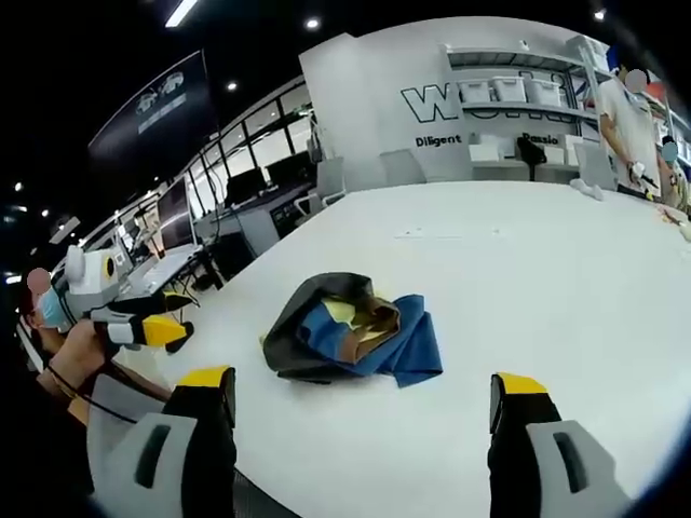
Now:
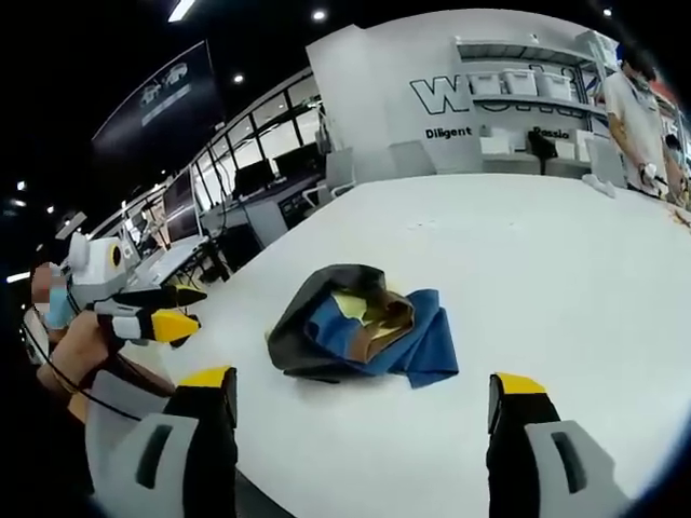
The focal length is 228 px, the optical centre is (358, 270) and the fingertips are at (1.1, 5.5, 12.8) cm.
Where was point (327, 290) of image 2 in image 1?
[318, 297]
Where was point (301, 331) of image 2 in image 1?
[294, 335]
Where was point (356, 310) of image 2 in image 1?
[346, 315]
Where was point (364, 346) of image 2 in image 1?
[352, 349]
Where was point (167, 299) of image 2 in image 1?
[160, 306]
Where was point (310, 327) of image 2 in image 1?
[302, 331]
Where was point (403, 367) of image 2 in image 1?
[390, 367]
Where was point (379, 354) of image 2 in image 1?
[367, 355]
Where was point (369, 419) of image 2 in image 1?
[359, 417]
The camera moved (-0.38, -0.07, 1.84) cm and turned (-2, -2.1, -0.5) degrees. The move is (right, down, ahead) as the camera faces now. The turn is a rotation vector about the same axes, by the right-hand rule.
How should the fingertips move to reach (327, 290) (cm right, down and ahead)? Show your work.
Same point in image 1: (318, 297)
Lens distortion: small
Without the rotation = (318, 297) rotated by (2, 2.1, 0.5) degrees = (326, 289)
Shift in x = 326 - 327 = -1 px, too small to triangulate
Depth ~ 26.0 cm
Right of the camera = (x - centre x) * depth / focal length = (327 - 358) * 26.0 / 228 = -3.5 cm
Down from the camera = (y - centre y) * depth / focal length = (290 - 270) * 26.0 / 228 = 2.3 cm
Offset = (right, down, depth) - fingertips = (-3.5, 2.3, 26.0) - (1.1, 5.5, 12.8) = (-4.6, -3.2, 13.2) cm
Between the fingers? no
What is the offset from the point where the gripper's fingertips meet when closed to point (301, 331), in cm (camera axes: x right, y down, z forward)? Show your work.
Same point in image 1: (294, 335)
Lens distortion: small
Without the rotation = (294, 335) rotated by (2, 2.1, 0.5) degrees = (303, 325)
Shift in y = 325 - 331 = -6 px, too small to triangulate
Depth ~ 22.6 cm
Right of the camera ~ -5.9 cm
Down from the camera ~ 6.4 cm
Offset = (right, down, depth) - fingertips = (-5.9, 6.4, 22.6) - (1.1, 5.5, 12.8) = (-7.0, 0.9, 9.8) cm
Between the fingers? no
